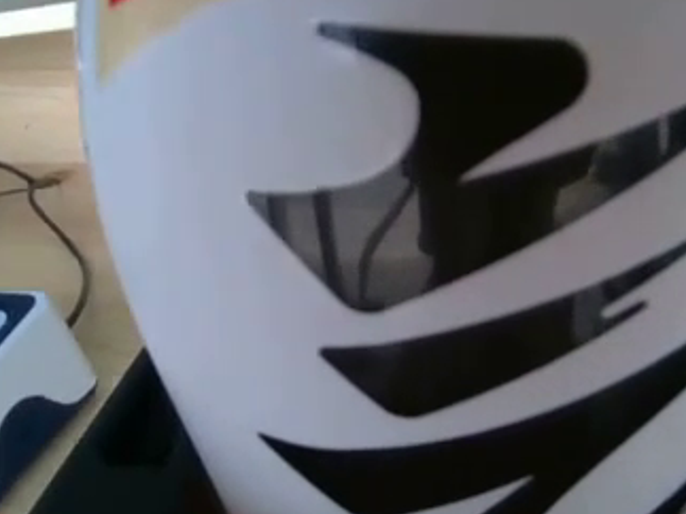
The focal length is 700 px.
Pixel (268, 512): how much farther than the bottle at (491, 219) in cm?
2.3 cm.
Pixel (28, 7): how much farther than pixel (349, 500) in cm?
48.0 cm.
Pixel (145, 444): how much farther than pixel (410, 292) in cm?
3.2 cm.
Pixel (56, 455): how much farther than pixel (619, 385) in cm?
29.3 cm.
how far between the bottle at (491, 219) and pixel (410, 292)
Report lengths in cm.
0.9 cm.
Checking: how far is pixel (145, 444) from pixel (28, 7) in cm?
55.2 cm.
